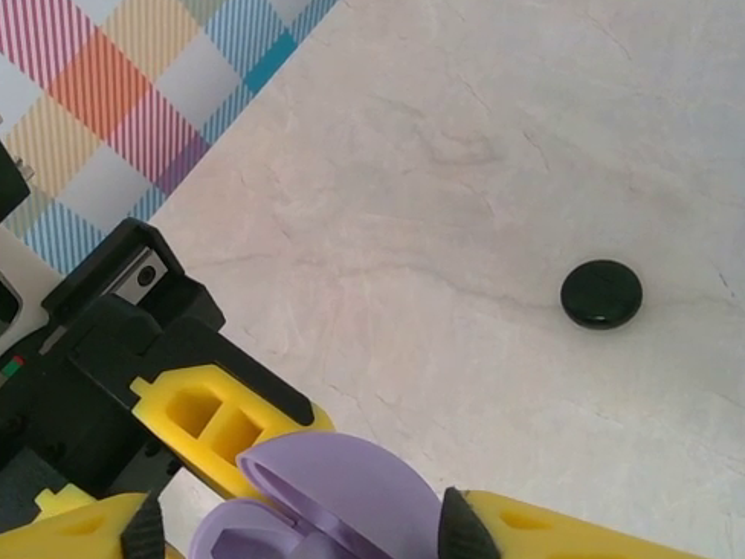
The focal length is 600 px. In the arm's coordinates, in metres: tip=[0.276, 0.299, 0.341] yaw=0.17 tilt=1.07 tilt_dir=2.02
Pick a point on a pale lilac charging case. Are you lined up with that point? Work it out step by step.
Pale lilac charging case: at (353, 500)
Going straight down, the gripper lands at: (345, 540)
Offset right in the image ≈ 0.004 m
Offset up in the image ≈ 0.005 m
Image right, in the arm's axes = (cos(yaw), sin(yaw)) = (cos(0.17), sin(0.17)) = (0.986, 0.169)
Image up, in the arm's axes = (-sin(yaw), cos(yaw)) = (-0.169, 0.986)
Move = offset right × image right + offset up × image up = 0.004 × (0.986, 0.169) + 0.005 × (-0.169, 0.986) = (0.003, 0.006) m
Goal = tip + move = (0.276, 0.299) + (0.003, 0.006) = (0.279, 0.305) m
Length of the move = √(0.003² + 0.006²) = 0.007 m
Lined up (within 0.02 m)? 0.007 < 0.02, so yes
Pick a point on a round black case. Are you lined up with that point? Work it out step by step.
Round black case: at (602, 294)
Going straight down, the gripper lands at: (345, 540)
Offset right in the image ≈ 0.070 m
Offset up in the image ≈ 0.189 m
Image right, in the arm's axes = (cos(yaw), sin(yaw)) = (cos(0.17), sin(0.17)) = (0.986, 0.169)
Image up, in the arm's axes = (-sin(yaw), cos(yaw)) = (-0.169, 0.986)
Move = offset right × image right + offset up × image up = 0.070 × (0.986, 0.169) + 0.189 × (-0.169, 0.986) = (0.037, 0.198) m
Goal = tip + move = (0.276, 0.299) + (0.037, 0.198) = (0.313, 0.497) m
Length of the move = √(0.037² + 0.198²) = 0.201 m
Lined up (within 0.02 m)? 0.201 ≥ 0.02, so no
